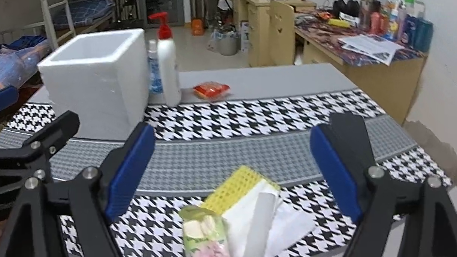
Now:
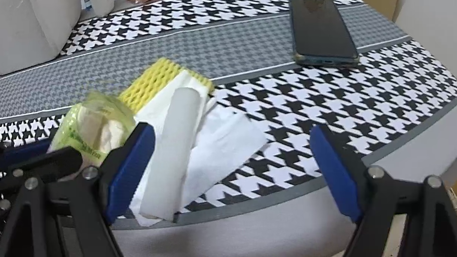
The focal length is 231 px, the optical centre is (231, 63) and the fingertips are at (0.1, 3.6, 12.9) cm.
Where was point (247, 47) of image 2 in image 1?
[300, 158]
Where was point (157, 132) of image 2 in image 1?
[248, 219]
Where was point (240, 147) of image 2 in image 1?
[299, 229]
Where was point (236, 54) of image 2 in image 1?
[292, 163]
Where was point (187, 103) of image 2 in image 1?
[267, 203]
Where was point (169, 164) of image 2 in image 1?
[258, 240]
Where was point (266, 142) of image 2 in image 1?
[314, 226]
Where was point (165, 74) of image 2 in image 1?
[248, 179]
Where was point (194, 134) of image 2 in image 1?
[270, 221]
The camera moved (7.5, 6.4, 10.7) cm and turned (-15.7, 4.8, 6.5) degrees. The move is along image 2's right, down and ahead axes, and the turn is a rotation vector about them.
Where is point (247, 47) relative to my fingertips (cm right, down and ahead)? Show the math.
Same point in image 1: (300, 158)
Lens distortion: too large to triangulate
Estimated depth ~ 27.1 cm
Right of the camera = (x - centre x) * depth / focal length = (247 - 231) * 27.1 / 231 = 1.9 cm
Down from the camera = (y - centre y) * depth / focal length = (47 - 63) * 27.1 / 231 = -1.9 cm
From the fingertips = (right, down, depth) - fingertips = (1.9, -1.9, 27.1) - (0.1, 3.6, 12.9) = (1.8, -5.5, 14.2) cm
Would the fingertips close on that exact spot? no
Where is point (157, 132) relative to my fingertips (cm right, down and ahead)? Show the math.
Same point in image 1: (248, 219)
Lens distortion: too large to triangulate
Estimated depth ~ 17.0 cm
Right of the camera ~ -5.9 cm
Down from the camera ~ 5.4 cm
From the fingertips = (right, down, depth) - fingertips = (-5.9, 5.4, 17.0) - (0.1, 3.6, 12.9) = (-6.0, 1.8, 4.1) cm
Would the fingertips close on that exact spot? no
